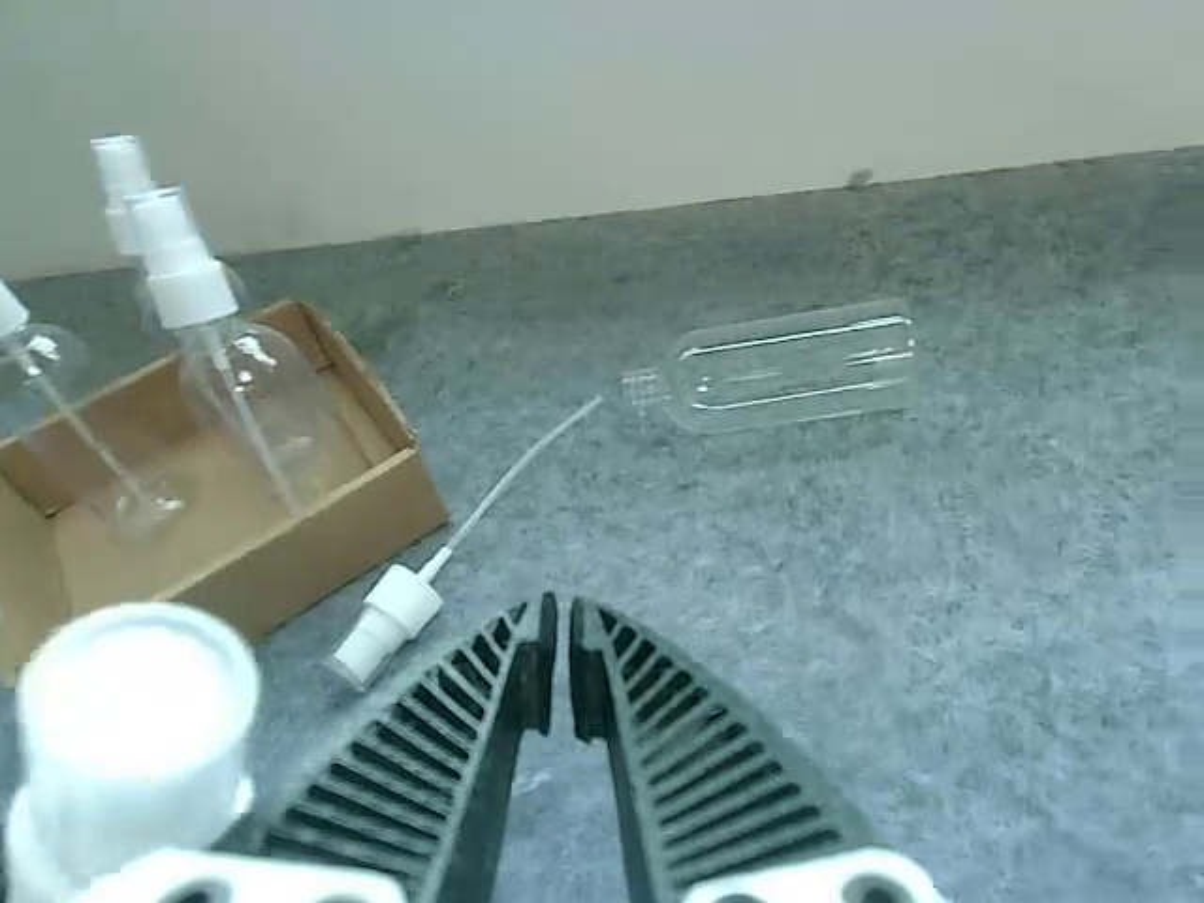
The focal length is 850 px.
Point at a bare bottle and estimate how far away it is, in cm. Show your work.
Pixel: (791, 367)
Edge pixels: (623, 392), (914, 352)
Size in pixels = √((914 - 623)² + (392 - 352)²) = 294 px
True size ≈ 12.3 cm
Depth = focal length · true size / size in pixels = 850 · 12.3 / 294 = 35.6 cm
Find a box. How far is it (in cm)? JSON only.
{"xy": [285, 546], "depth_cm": 30.0}
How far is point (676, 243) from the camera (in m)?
0.447
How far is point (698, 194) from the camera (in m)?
0.468
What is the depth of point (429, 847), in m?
0.082
